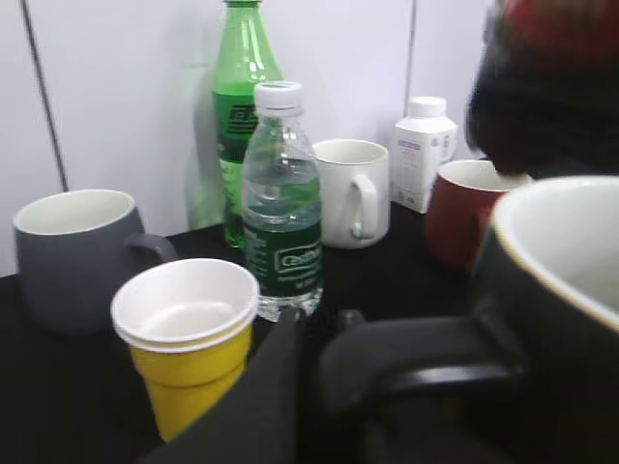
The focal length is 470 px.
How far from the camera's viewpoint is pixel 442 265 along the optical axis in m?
0.436

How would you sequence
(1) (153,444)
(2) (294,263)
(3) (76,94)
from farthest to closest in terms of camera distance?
1. (3) (76,94)
2. (2) (294,263)
3. (1) (153,444)

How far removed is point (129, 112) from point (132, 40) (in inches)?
2.41

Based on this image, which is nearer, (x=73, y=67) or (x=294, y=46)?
(x=73, y=67)

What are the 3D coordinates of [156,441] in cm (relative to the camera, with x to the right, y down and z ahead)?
(-8.3, 12.2, 26.1)

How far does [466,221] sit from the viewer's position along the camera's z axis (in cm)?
40.2

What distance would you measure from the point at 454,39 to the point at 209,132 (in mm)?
349

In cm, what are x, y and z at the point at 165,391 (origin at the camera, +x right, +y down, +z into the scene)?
(-7.1, 8.7, 23.8)

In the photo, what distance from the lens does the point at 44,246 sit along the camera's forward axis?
31.4 cm

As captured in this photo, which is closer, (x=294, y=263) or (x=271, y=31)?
(x=294, y=263)

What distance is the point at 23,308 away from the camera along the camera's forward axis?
37.3cm

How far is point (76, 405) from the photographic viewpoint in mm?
284

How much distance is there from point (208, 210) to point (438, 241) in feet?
0.774

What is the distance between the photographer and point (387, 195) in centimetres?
48.3

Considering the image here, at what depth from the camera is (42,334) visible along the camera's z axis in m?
0.343

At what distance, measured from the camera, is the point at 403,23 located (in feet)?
1.843

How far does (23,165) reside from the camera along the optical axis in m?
0.397

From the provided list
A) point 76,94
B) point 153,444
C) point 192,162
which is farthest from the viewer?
point 192,162

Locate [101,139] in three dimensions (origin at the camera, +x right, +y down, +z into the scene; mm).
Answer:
(-184, -67, 422)

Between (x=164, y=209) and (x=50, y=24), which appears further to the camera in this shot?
(x=164, y=209)

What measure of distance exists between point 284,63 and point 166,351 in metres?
0.356

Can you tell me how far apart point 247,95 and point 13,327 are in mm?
249

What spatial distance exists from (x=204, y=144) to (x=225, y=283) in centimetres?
23.7
